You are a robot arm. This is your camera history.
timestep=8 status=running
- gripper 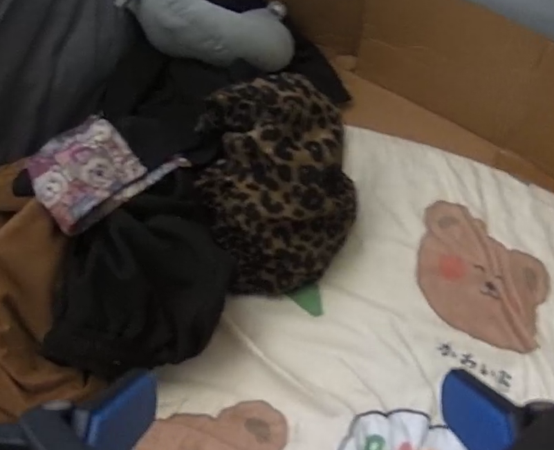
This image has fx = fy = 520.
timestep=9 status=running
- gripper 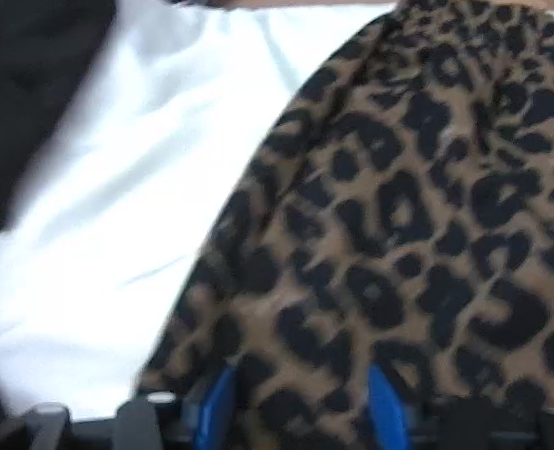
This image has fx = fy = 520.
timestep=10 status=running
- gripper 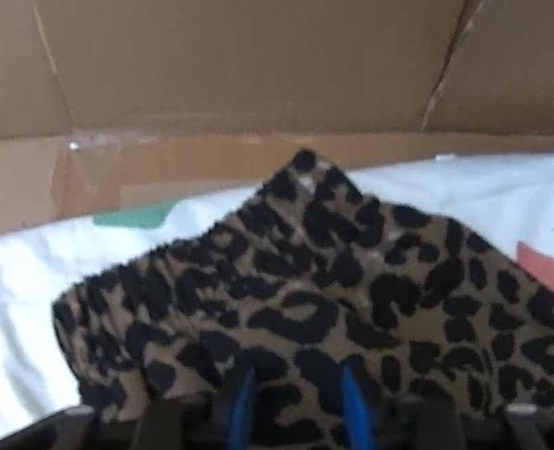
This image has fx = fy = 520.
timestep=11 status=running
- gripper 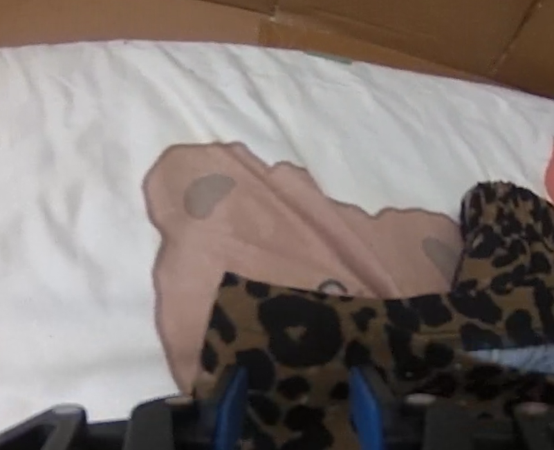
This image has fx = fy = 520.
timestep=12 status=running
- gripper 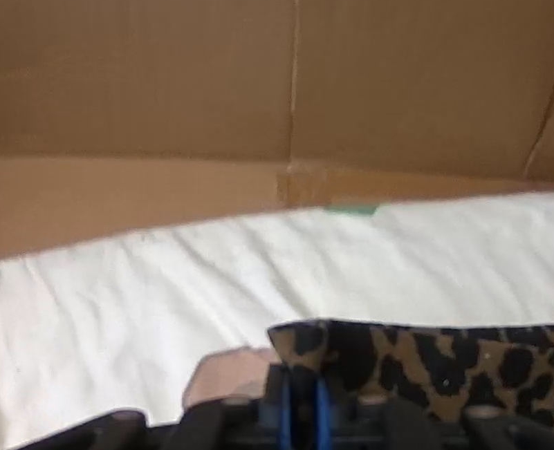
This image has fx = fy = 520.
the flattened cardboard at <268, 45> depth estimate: 34.3 centimeters
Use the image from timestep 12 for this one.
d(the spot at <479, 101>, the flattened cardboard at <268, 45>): 17.5 centimeters
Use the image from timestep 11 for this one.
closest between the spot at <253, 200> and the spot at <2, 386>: the spot at <2, 386>
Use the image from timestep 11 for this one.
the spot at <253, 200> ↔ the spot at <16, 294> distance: 13.0 centimeters
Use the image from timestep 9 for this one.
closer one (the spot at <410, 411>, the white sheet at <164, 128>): the spot at <410, 411>
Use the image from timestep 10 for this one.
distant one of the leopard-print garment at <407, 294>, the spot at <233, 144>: the spot at <233, 144>
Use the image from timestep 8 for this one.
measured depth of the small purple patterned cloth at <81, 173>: 48.7 centimeters
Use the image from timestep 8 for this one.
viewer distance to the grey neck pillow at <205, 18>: 66.8 centimeters
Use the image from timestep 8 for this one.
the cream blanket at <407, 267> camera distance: 63.9 centimeters
